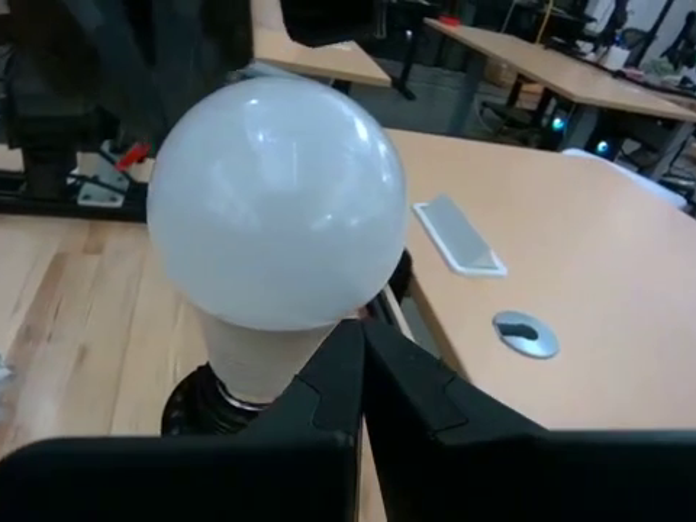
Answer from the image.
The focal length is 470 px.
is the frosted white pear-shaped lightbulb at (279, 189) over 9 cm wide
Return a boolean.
False
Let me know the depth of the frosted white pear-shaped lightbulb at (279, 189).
Approximately 8.7 cm
